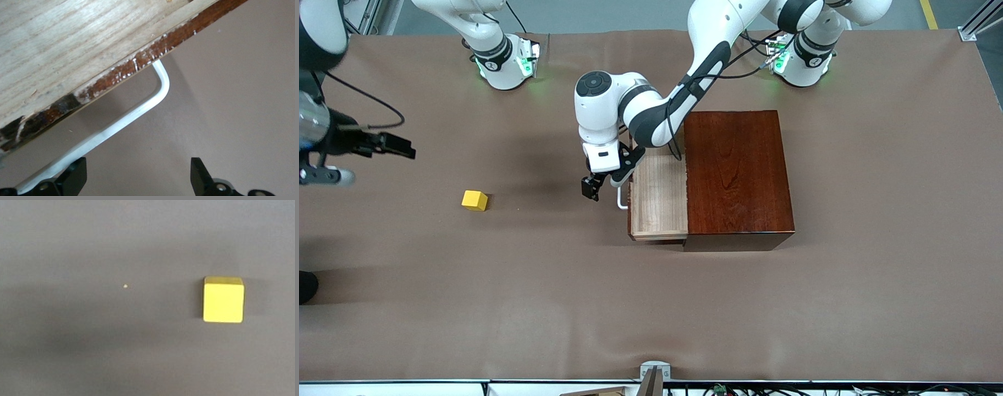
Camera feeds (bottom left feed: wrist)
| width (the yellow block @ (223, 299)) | 5.1 cm |
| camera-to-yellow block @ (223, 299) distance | 49.6 cm |
